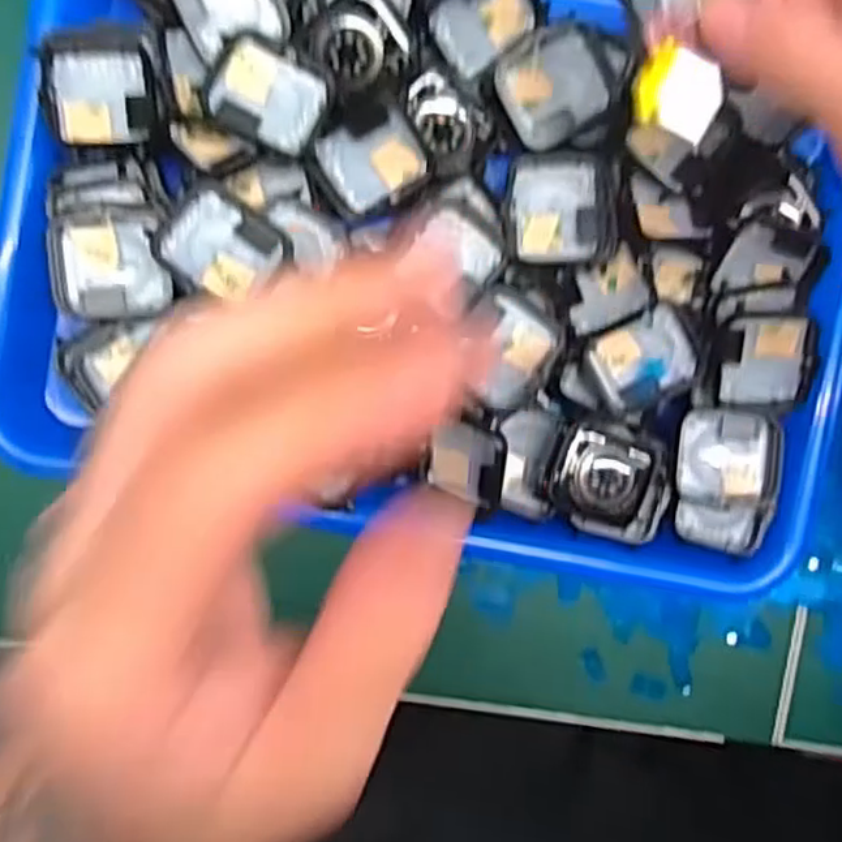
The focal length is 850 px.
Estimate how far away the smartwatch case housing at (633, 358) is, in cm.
34.2
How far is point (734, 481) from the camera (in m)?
0.340
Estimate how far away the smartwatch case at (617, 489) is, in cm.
33.7
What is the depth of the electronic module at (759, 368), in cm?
33.6
